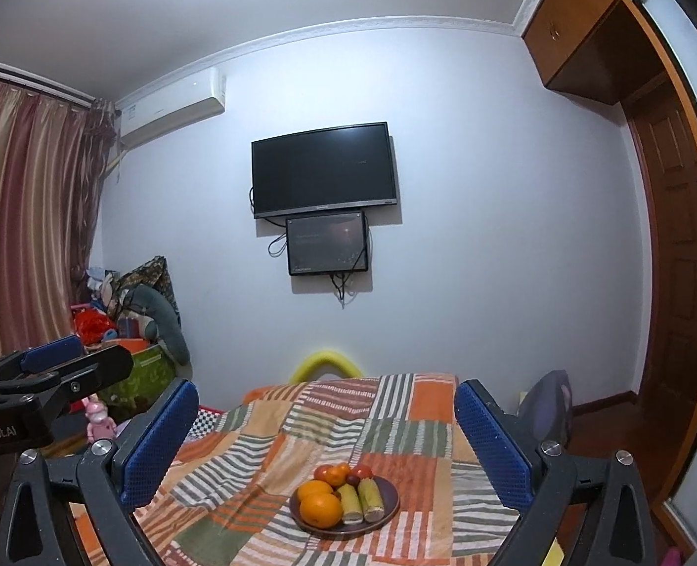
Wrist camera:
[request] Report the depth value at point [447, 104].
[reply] Maybe 55.5 in.
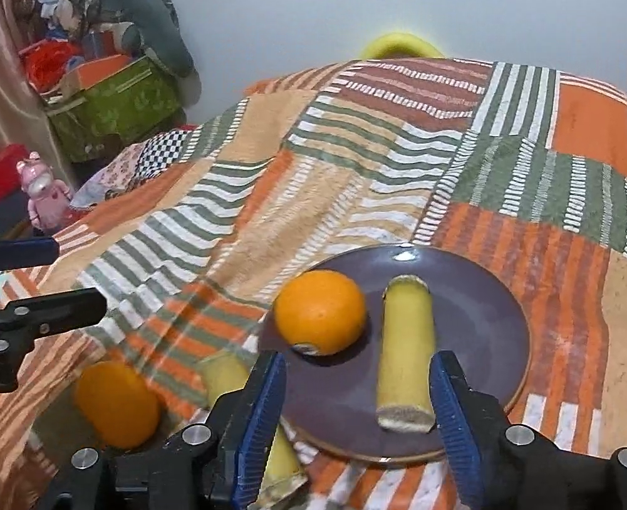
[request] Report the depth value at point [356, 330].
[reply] Maybe 10.1 in.
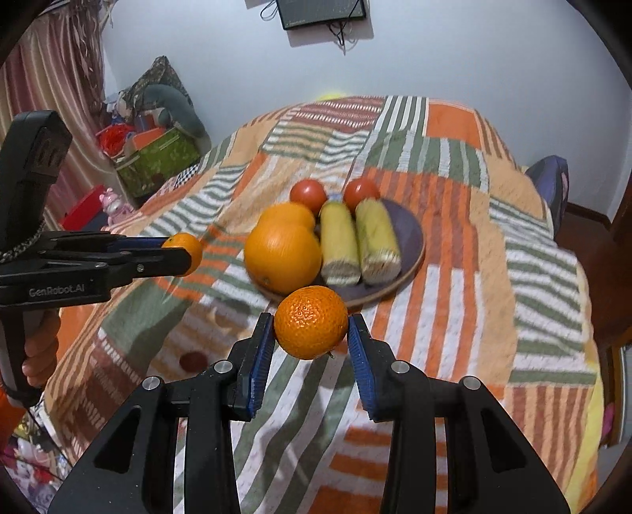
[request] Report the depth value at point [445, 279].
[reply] Maybe 7.7 in.
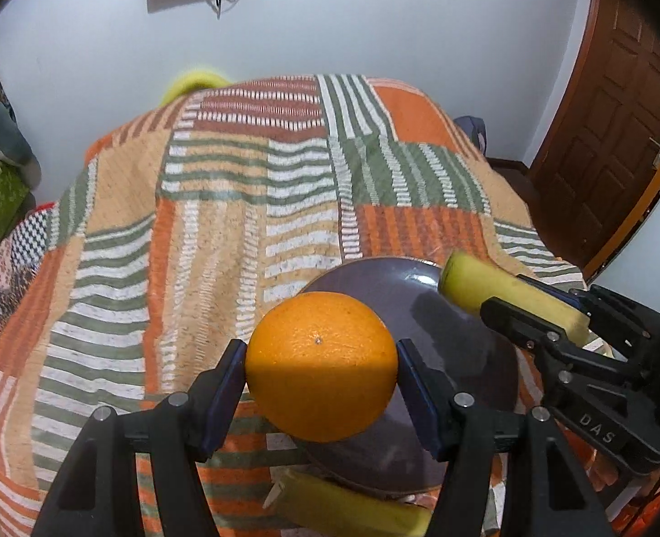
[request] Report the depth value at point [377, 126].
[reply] Maybe 14.3 in.
